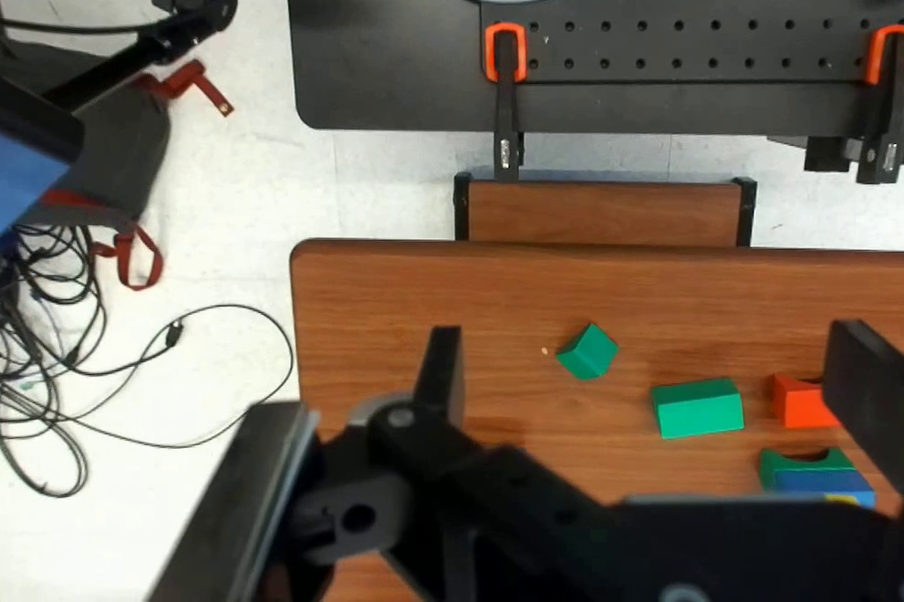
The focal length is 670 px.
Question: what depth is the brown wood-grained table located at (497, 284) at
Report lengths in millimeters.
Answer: It's 492 millimeters away.

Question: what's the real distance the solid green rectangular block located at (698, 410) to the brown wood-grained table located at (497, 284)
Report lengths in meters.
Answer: Around 0.176 meters, point to point.

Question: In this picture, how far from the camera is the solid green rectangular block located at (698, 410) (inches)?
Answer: Roughly 19.5 inches from the viewpoint.

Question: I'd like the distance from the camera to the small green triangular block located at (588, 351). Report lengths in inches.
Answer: The depth is 19.1 inches.

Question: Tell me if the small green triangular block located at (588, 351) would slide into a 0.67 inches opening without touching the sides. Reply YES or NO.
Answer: NO

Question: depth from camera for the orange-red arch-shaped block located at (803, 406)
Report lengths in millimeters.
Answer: That's 488 millimeters.

